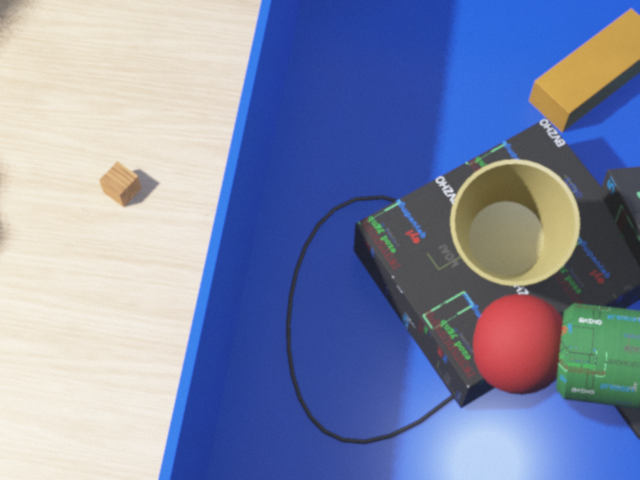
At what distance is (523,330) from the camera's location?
31.81 inches

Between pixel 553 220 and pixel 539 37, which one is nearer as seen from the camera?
pixel 553 220

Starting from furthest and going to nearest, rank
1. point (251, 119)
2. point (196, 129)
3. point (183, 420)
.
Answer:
point (196, 129)
point (251, 119)
point (183, 420)

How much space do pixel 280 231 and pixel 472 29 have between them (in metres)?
0.269

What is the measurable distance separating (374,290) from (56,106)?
13.09 inches

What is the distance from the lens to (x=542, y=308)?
2.693 ft

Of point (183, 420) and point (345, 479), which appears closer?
point (183, 420)

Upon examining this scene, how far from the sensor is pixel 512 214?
0.905 m

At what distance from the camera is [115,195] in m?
0.984

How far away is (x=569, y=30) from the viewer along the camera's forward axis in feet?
3.508

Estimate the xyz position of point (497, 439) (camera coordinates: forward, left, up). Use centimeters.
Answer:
(90.8, -13.8, -15.6)

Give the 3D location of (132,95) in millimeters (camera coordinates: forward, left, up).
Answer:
(1044, 168, 130)

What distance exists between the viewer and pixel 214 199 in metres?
1.000

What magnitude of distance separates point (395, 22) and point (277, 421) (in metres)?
0.392

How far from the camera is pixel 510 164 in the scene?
0.836 metres

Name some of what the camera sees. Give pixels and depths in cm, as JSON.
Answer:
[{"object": "block", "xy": [120, 184], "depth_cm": 98.0}]

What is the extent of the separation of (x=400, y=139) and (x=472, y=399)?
24.5cm

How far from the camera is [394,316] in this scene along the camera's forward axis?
951mm
